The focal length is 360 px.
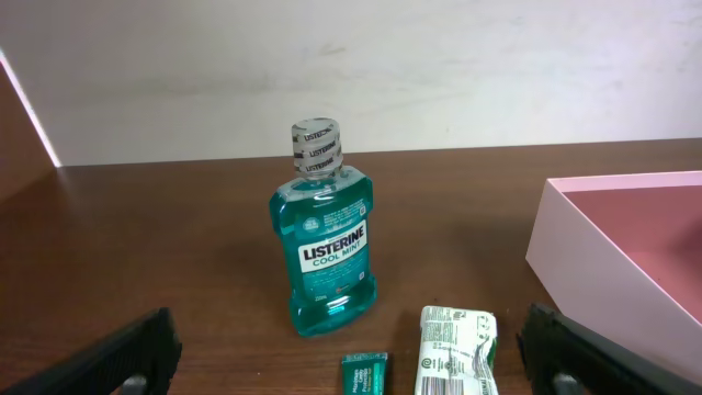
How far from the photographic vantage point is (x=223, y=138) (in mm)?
613

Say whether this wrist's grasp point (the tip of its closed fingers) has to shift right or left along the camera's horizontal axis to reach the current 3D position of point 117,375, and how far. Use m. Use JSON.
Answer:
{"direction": "left", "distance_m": 0.047}

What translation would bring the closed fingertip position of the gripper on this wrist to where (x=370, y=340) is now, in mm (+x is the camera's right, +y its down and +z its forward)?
(16, 82, 194)

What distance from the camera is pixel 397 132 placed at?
0.607m

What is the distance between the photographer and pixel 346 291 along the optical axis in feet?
0.930

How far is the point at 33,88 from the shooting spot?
1.878ft

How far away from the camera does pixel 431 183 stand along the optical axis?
51.5 cm

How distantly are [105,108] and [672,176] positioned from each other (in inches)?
29.92

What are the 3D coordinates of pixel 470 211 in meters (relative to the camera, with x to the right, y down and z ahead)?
(0.148, 0.016, 0.447)

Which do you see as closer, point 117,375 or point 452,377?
point 117,375

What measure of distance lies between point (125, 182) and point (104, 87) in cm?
15.8

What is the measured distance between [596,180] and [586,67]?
333mm

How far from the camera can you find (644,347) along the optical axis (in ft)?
0.710

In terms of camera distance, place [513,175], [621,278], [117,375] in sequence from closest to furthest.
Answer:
[117,375], [621,278], [513,175]

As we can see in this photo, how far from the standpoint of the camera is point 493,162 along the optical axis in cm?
56.1

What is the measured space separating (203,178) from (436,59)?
410mm

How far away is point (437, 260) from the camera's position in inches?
14.63

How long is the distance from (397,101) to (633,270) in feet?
1.388

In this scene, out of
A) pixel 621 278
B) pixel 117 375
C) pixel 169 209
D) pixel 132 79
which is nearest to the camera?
pixel 117 375

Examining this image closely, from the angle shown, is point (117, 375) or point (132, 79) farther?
point (132, 79)

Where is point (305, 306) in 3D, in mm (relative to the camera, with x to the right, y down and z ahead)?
(-36, 84, 277)

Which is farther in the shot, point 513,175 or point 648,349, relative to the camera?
point 513,175

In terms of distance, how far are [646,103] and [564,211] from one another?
1.448 ft

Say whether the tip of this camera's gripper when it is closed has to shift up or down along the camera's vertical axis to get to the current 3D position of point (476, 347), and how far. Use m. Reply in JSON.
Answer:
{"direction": "down", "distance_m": 0.069}

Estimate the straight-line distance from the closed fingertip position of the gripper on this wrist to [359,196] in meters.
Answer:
0.159

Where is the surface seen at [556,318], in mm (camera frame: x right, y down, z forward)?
(47, 28, 81)

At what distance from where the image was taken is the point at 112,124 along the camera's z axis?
601mm
